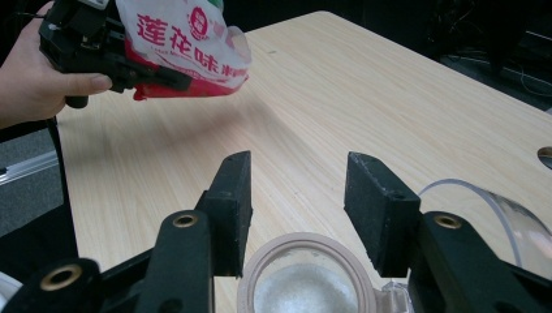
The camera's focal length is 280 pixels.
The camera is twenty-seven centimetres above the tabletop.
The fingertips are eighteen centimetres off the tabletop.
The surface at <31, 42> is fifteen centimetres above the tabletop.
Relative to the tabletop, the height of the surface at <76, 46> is fifteen centimetres.
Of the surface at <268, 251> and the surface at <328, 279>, the surface at <268, 251> is higher.
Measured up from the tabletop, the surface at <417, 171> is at zero centimetres.
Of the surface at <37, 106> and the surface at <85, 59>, the surface at <37, 106> is lower.
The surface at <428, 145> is zero centimetres above the tabletop.
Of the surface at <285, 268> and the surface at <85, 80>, the surface at <85, 80> is higher.
